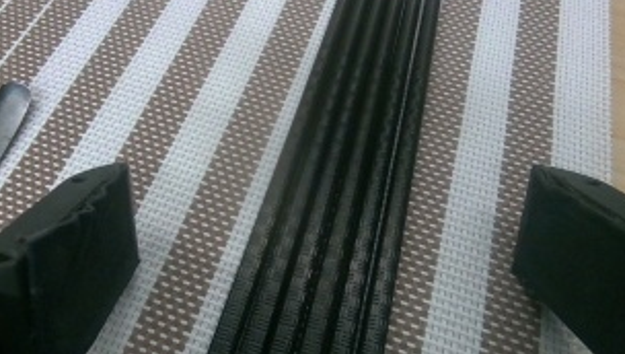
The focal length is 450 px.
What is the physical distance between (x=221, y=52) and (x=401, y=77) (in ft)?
0.166

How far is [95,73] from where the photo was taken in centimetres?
11.8

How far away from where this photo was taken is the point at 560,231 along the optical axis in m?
0.080

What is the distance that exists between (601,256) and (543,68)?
0.075 meters

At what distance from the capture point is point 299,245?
0.324 ft

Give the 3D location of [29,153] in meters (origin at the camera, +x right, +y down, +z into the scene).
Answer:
(-0.071, -0.006, 0.106)

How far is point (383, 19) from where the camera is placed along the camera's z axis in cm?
13.0

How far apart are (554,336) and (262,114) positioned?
0.270ft

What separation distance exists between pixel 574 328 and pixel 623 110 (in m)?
0.100

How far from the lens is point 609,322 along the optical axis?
0.236ft

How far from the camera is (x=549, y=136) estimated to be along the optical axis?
11.9 centimetres

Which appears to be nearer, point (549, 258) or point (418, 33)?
point (549, 258)

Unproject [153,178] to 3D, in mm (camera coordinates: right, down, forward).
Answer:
(-39, 0, 106)

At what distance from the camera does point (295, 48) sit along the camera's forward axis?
12.6cm

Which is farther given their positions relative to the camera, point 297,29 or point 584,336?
point 297,29

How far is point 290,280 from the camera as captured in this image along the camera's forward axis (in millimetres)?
96

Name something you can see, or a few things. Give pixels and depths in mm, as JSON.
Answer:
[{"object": "striped mat", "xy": [188, 62], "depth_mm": 121}]

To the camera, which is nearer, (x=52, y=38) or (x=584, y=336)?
(x=584, y=336)
